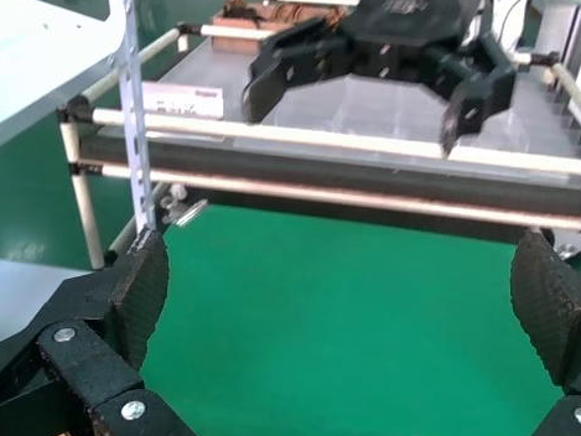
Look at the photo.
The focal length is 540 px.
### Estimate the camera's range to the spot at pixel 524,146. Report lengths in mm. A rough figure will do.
Approximately 1040 millimetres.

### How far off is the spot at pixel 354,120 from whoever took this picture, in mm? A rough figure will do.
Roughly 1153 millimetres from the viewpoint.

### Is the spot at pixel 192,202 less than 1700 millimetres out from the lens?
yes

